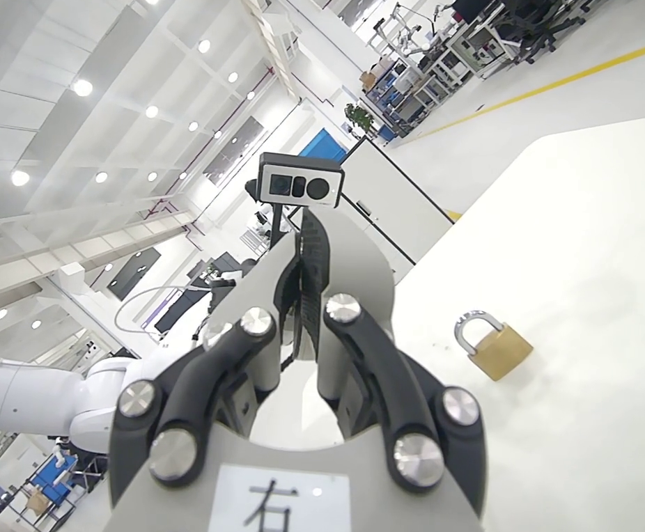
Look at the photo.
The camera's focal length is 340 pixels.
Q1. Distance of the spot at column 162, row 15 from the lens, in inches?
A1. The camera is 131.7 in from the spot at column 162, row 15.

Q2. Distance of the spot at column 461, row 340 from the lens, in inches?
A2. The camera is 12.3 in from the spot at column 461, row 340.

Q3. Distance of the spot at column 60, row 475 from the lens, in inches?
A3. The camera is 154.1 in from the spot at column 60, row 475.

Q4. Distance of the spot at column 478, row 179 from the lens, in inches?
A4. The camera is 104.8 in from the spot at column 478, row 179.

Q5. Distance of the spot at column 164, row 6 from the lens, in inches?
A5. The camera is 129.2 in from the spot at column 164, row 6.

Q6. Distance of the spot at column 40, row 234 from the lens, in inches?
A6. The camera is 168.9 in from the spot at column 40, row 234.

